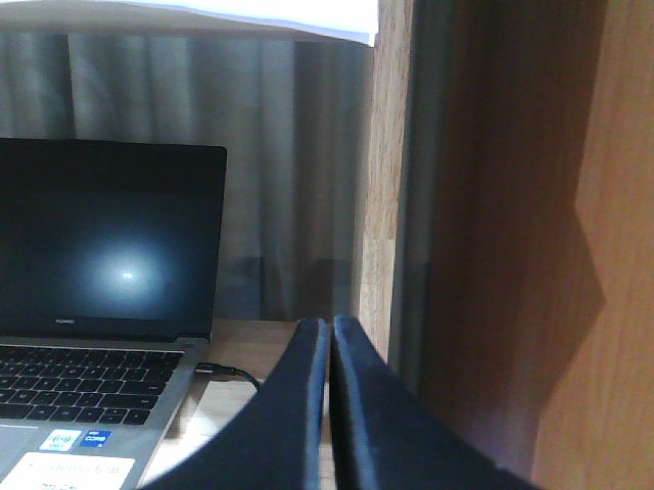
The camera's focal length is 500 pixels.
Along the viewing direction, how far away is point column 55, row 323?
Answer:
Around 0.534 metres
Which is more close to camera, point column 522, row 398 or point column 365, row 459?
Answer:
Point column 365, row 459
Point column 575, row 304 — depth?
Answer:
Around 0.342 metres
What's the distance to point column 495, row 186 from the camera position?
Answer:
Around 0.528 metres
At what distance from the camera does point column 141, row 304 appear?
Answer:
Around 0.536 metres
